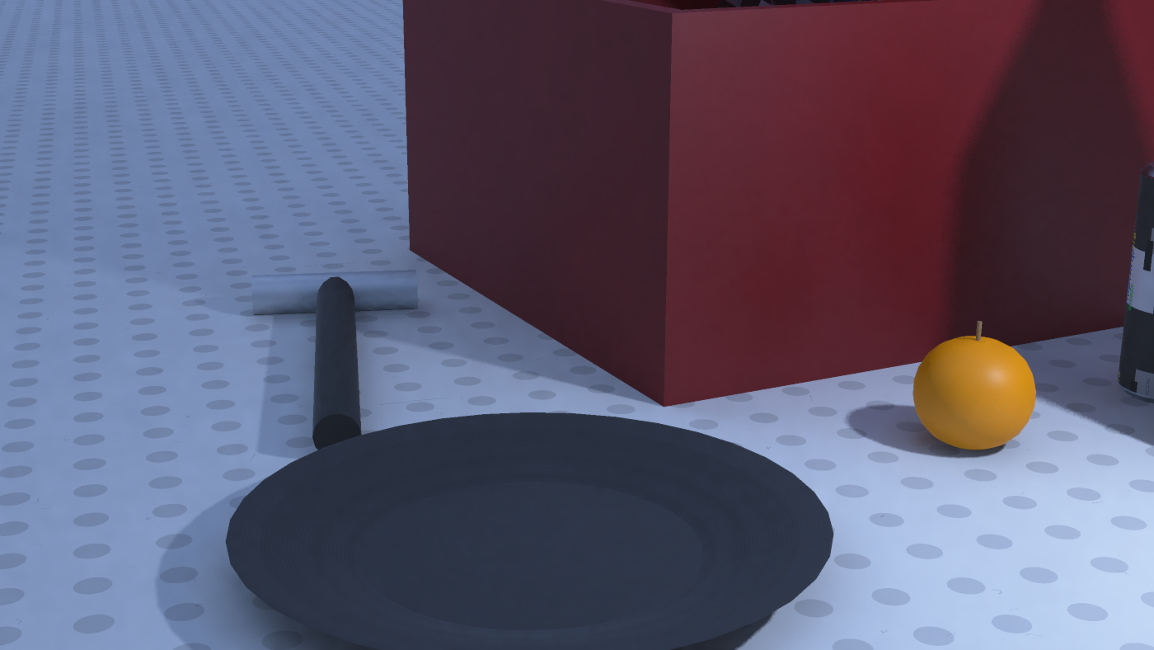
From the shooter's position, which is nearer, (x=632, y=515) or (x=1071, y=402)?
(x=632, y=515)

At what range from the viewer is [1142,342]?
0.888 m

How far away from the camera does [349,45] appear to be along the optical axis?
2.479m

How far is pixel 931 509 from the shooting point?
751mm

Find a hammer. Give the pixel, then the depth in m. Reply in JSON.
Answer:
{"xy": [335, 333], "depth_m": 0.932}

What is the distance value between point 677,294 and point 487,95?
0.840 ft

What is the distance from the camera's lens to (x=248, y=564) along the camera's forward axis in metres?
0.648

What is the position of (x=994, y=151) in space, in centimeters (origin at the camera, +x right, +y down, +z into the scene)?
(25.3, -10.5, 94.8)

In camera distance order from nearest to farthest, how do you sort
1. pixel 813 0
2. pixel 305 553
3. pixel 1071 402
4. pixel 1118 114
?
pixel 305 553, pixel 1071 402, pixel 1118 114, pixel 813 0

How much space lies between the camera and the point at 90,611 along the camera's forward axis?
64.7 centimetres

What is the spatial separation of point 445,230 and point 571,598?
1.781 ft

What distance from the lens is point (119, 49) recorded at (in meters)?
2.428

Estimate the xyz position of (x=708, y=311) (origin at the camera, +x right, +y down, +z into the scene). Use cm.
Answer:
(7.4, -0.8, 88.3)

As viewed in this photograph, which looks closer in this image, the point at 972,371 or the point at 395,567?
the point at 395,567

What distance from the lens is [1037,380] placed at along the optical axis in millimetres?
933

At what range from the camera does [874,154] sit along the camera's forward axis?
2.976 ft

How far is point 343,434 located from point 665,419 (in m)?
0.181
